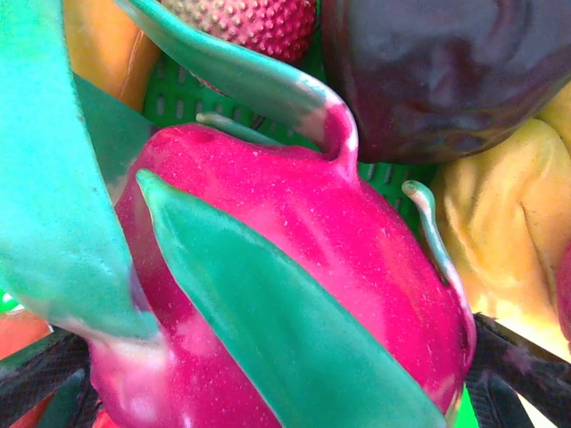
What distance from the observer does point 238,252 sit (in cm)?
6.1

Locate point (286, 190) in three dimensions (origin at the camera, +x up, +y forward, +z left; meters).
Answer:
(0.004, 0.073, -0.001)

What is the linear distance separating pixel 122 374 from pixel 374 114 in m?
0.075

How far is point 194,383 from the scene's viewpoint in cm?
6.2

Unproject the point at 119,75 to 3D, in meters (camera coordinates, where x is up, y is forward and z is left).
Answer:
(0.037, 0.094, 0.044)

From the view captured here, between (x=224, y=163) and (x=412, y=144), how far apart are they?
0.149ft

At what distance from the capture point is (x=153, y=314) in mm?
65

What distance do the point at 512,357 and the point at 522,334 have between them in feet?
0.137

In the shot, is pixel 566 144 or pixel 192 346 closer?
pixel 192 346

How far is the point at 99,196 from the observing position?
0.198ft

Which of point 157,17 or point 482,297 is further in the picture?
point 482,297

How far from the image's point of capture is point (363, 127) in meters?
0.085

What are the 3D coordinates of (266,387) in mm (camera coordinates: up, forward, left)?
(-29, 58, 3)

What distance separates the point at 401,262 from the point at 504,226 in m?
0.041

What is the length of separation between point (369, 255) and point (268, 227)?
0.071ft

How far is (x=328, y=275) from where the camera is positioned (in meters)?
0.066

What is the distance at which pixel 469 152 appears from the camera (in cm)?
9.1

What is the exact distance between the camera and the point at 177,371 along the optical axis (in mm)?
63

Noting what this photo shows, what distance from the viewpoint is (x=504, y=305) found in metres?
0.100

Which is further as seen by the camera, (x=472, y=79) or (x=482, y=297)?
(x=482, y=297)
